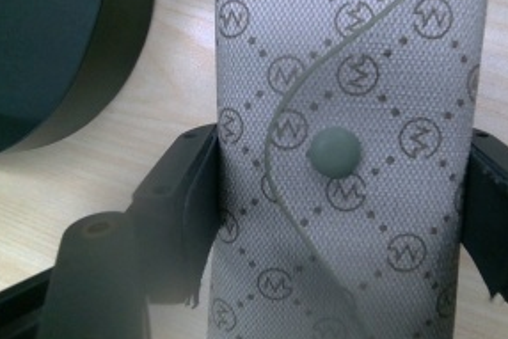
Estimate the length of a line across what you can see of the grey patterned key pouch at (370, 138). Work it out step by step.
Real span ≈ 5.3 cm
Edge pixels: (219, 135), (470, 140)
Apparent span = √((470 - 219)² + (140 - 135)²) = 251 px
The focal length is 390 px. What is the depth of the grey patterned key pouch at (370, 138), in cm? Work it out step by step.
Distance = focal length × real span / apparent span = 390 × 5.3 / 251 = 8.2 cm
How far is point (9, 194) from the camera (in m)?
0.170
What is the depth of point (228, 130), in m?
0.085
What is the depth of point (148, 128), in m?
0.158
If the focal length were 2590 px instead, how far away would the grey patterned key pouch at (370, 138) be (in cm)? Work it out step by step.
Distance = focal length × real span / apparent span = 2590 × 5.3 / 251 = 54.7 cm
